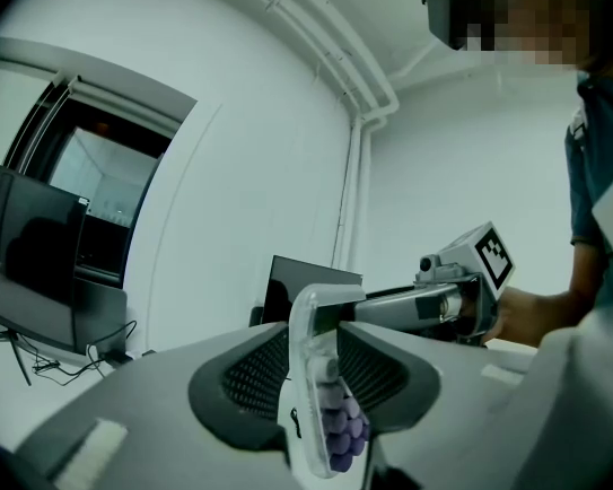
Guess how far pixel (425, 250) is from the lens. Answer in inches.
38.6
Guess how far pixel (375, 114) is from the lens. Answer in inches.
50.6
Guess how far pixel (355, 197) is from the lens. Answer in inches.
49.2
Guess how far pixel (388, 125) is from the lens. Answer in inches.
55.1
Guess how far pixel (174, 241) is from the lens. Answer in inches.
21.2
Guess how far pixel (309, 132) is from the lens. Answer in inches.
40.4
